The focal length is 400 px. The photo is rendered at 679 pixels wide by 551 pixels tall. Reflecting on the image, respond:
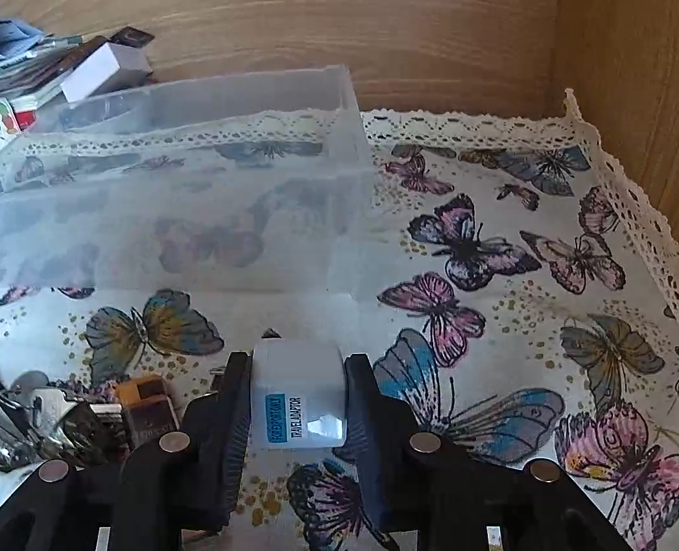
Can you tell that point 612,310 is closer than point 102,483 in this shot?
No

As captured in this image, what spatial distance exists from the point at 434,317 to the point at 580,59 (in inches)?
11.45

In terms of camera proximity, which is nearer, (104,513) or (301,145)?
(104,513)

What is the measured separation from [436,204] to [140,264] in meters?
0.19

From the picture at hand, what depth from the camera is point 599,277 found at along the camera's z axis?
0.22 meters

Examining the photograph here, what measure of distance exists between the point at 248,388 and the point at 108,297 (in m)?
0.14

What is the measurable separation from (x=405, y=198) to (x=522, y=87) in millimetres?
237

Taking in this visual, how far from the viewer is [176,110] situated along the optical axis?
0.991ft

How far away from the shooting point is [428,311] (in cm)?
20.0

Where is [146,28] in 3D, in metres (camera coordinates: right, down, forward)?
(-0.200, -0.267, 0.333)

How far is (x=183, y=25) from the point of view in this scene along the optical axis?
335mm

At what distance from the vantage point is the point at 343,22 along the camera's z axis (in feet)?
1.11

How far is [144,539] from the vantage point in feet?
0.15

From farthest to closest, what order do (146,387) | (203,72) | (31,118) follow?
(203,72), (31,118), (146,387)

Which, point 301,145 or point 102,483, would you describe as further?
point 301,145

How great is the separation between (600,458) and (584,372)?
4.0cm

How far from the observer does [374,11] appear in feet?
1.08

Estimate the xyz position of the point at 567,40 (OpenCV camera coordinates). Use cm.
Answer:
(22.9, -22.4, 29.4)

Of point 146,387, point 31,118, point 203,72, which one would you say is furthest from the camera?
point 203,72

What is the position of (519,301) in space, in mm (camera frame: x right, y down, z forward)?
(96, 14, 198)

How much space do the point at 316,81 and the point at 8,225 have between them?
236 mm

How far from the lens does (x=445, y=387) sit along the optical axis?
0.17 meters

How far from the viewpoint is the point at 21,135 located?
0.22 meters
